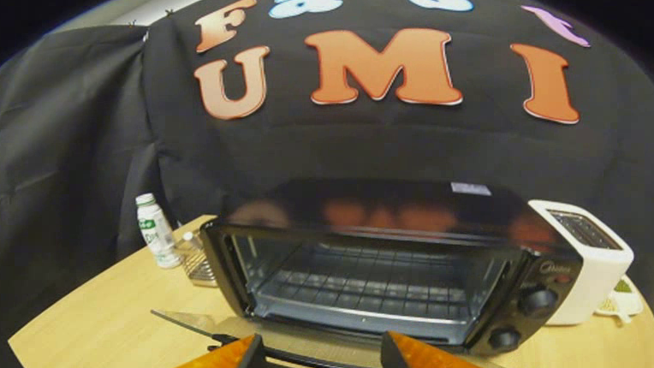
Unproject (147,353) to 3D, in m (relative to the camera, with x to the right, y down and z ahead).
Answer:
(-0.271, 0.266, 0.274)

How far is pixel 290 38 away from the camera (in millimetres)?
684

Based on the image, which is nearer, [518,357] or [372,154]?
[518,357]

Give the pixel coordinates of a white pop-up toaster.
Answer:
(591, 258)

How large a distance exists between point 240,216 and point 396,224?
16.7 cm

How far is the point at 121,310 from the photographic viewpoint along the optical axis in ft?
1.248

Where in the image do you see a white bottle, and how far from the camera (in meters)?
(155, 231), 0.502 meters

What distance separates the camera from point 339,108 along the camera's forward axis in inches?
27.65

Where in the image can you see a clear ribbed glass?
[196, 263]

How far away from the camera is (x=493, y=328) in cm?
19.4

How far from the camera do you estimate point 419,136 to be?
25.57 inches

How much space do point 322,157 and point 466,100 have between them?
16.23 inches

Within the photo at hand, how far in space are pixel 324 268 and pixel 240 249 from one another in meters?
0.149

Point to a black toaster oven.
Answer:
[385, 218]

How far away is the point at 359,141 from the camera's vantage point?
2.333 ft

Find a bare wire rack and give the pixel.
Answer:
(366,283)

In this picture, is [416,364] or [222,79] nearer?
[416,364]

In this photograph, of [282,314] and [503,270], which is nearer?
[503,270]

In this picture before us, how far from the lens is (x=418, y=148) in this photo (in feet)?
2.158

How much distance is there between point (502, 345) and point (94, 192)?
129.0 centimetres

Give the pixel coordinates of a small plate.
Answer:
(623, 300)

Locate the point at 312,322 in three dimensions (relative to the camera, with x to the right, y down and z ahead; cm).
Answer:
(-1.8, 19.1, 30.2)

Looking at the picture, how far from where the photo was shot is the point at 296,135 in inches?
30.51
